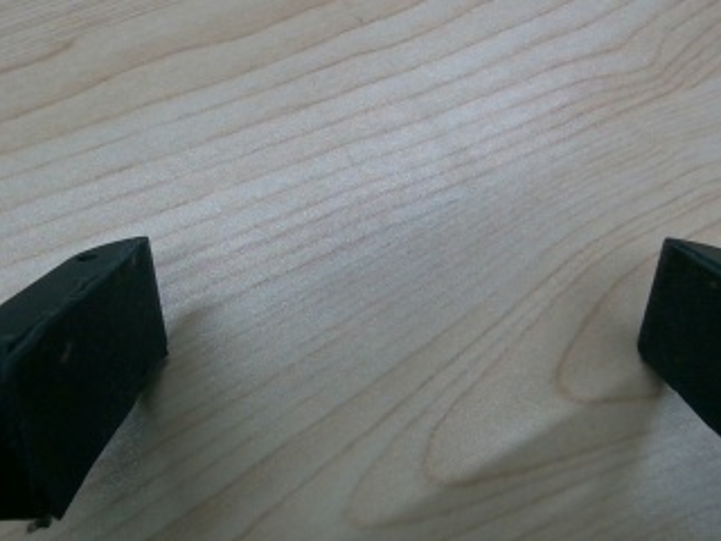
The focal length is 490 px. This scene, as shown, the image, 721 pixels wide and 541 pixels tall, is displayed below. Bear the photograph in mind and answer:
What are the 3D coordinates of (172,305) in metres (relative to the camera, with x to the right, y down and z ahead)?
(-0.038, 0.007, 0.099)

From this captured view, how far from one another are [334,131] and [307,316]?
4.5cm

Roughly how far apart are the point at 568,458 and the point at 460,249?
0.045m

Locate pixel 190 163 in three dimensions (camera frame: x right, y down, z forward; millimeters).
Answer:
(-38, -24, 110)

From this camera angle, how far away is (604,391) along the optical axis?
93 millimetres

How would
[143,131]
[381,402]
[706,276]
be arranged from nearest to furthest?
1. [706,276]
2. [381,402]
3. [143,131]

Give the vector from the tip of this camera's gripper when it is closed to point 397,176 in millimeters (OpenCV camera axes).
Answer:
(2, -16, 2)

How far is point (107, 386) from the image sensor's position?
6.9 cm

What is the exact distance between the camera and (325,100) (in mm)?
117

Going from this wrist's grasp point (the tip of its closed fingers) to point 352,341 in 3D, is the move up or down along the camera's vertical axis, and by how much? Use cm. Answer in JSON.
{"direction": "down", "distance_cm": 1.8}

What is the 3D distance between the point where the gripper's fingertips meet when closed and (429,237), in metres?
0.009

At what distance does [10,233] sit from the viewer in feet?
0.342

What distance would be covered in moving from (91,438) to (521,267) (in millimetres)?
82

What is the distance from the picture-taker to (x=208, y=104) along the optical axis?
4.59 inches

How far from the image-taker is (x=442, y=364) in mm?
95

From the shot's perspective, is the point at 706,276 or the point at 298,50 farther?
the point at 298,50

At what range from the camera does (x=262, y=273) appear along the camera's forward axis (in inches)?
3.99

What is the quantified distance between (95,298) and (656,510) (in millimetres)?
98

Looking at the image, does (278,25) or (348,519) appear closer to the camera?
(348,519)

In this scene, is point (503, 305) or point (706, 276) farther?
point (503, 305)

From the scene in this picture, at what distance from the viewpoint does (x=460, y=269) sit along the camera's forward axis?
10.2 centimetres

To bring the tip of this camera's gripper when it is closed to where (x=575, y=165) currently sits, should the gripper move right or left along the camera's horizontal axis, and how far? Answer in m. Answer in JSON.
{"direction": "right", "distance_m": 0.043}

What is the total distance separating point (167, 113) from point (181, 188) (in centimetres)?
2.1

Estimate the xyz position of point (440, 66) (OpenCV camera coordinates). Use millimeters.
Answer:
(20, -51, 121)

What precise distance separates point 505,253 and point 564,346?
0.022 m

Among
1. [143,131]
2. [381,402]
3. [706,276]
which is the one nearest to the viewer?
[706,276]

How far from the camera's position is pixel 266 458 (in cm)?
8.9
